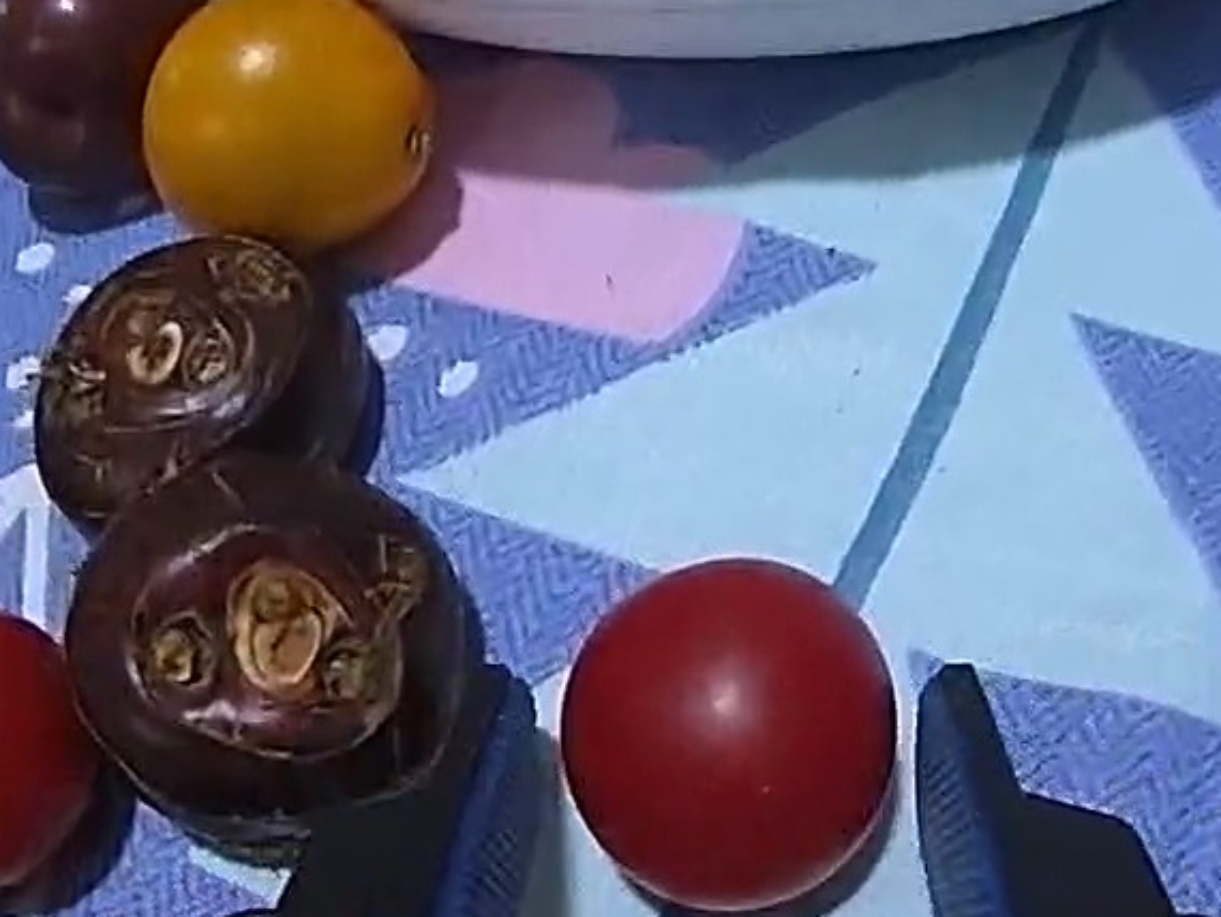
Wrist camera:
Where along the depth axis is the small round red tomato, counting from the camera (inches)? 4 in.
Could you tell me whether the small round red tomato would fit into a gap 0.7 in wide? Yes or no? No.
